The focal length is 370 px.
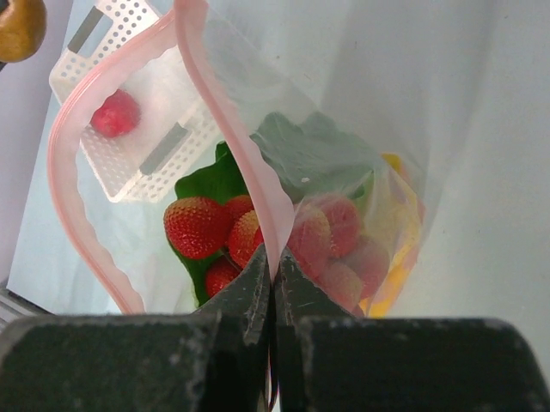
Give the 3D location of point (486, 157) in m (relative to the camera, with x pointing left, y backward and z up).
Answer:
(-0.206, -0.357, 0.047)

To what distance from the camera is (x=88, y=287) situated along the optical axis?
61.0 centimetres

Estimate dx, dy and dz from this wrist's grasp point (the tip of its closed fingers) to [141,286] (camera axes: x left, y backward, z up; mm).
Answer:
(199, -401, -102)

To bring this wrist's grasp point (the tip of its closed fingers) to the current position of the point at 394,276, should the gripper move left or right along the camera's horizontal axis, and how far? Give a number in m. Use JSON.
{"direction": "right", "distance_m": 0.121}

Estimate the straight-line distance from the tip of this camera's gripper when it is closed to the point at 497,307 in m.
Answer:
0.286

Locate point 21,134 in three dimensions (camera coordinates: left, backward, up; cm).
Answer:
(51.7, -74.8, 14.7)

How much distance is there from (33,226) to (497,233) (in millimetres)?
771

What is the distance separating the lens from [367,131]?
16.46 inches

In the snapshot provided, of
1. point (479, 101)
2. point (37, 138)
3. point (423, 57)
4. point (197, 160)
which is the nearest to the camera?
point (479, 101)

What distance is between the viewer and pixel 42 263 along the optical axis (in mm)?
681

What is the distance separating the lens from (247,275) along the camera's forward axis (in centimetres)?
10.5

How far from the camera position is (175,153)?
47.2 cm

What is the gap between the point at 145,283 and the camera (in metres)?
0.548

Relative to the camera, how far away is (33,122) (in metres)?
0.760

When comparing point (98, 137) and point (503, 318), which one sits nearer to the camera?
point (503, 318)

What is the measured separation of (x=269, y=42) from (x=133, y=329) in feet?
1.712

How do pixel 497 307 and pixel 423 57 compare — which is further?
pixel 423 57

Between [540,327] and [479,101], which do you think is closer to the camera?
[540,327]

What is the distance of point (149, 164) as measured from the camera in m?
0.467

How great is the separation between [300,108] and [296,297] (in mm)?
389

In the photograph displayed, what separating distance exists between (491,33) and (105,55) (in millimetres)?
565

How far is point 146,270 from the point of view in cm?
55.0

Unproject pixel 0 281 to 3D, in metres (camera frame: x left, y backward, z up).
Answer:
(0.573, -0.762, -0.159)

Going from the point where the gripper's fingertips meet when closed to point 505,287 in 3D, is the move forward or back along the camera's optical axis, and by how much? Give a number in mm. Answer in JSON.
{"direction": "forward", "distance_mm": 185}

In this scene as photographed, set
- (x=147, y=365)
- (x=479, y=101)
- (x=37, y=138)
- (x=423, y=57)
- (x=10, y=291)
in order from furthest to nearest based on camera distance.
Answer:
1. (x=37, y=138)
2. (x=10, y=291)
3. (x=423, y=57)
4. (x=479, y=101)
5. (x=147, y=365)

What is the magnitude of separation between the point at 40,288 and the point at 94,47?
1.445 feet

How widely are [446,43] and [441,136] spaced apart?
101mm
